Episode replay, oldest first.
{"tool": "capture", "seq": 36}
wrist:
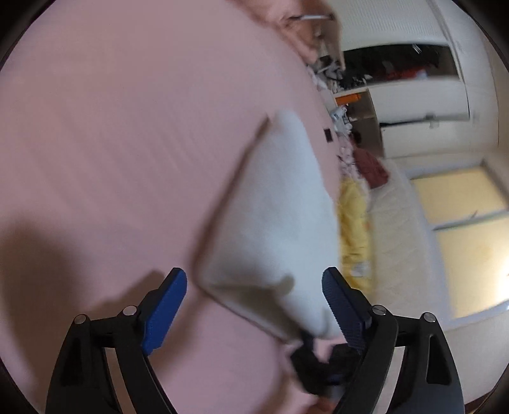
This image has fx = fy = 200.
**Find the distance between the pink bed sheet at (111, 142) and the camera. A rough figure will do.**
10 centimeters

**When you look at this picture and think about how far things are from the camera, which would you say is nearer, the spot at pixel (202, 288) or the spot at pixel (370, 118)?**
The spot at pixel (202, 288)

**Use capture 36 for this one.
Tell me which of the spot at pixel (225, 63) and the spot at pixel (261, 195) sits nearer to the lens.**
The spot at pixel (261, 195)

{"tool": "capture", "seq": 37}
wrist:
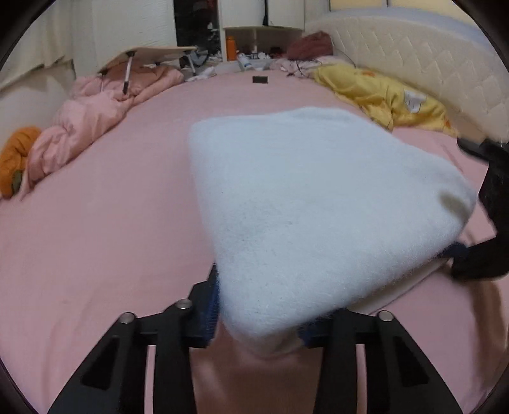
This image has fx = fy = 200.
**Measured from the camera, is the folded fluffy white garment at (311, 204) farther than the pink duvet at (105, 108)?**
Nope

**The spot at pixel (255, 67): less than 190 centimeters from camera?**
Yep

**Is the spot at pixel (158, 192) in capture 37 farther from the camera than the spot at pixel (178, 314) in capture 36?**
Yep

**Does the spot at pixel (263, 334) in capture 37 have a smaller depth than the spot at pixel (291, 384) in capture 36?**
Yep

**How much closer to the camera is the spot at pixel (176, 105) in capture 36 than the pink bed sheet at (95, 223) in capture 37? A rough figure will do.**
6 centimeters

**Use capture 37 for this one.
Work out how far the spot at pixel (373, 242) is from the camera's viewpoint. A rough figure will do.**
8 centimeters

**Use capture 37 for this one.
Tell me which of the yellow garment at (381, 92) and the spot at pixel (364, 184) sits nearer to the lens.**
The spot at pixel (364, 184)

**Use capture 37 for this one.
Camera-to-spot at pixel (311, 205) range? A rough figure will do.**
11 centimeters

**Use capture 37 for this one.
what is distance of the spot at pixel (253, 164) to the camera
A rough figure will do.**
14 centimeters

